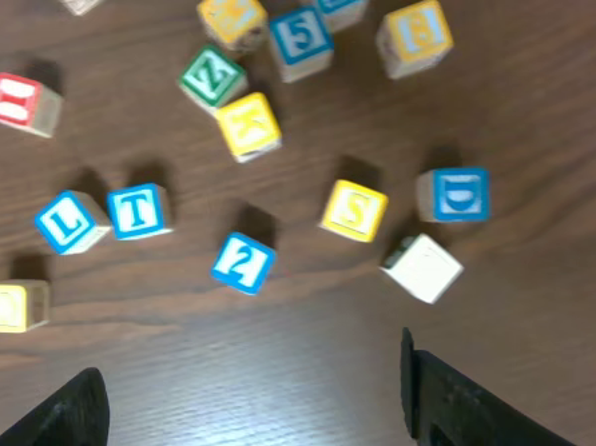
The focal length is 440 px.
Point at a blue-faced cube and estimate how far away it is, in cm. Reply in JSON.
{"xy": [71, 222], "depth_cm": 26.9}
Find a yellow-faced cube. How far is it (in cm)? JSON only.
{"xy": [357, 202], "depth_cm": 25.7}
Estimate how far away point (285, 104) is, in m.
0.289
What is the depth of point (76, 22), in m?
0.299
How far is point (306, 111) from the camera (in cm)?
28.8
